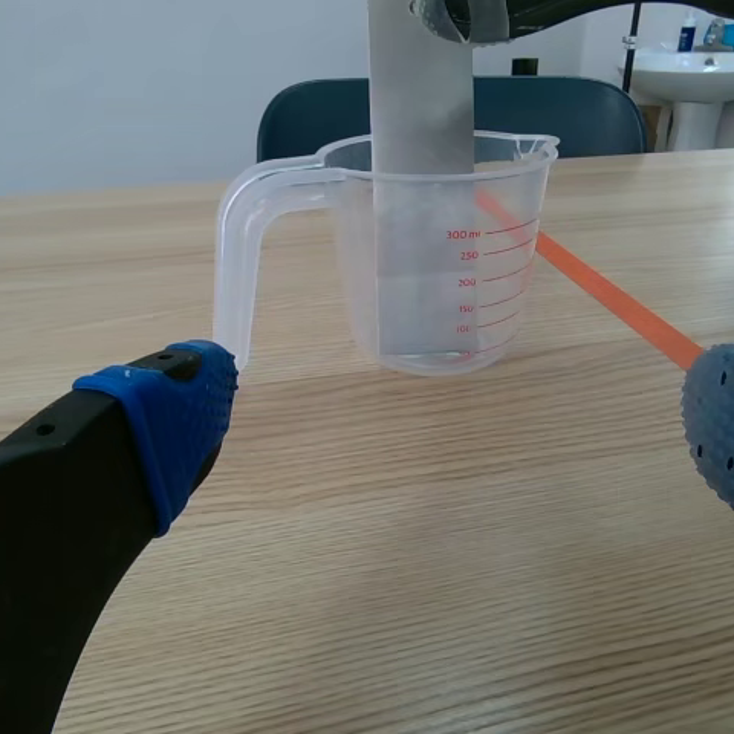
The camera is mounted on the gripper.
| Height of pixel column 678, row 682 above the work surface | 0 millimeters |
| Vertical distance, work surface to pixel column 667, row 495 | 0 millimeters |
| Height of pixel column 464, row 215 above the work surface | 72 millimeters |
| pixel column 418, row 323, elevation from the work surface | 27 millimeters |
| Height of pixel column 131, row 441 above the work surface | 79 millimeters |
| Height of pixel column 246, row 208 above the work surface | 72 millimeters |
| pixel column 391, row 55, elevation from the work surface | 122 millimeters |
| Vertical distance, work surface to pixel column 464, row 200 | 77 millimeters |
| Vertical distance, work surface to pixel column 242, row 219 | 68 millimeters |
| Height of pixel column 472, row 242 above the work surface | 62 millimeters |
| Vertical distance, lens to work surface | 131 millimeters |
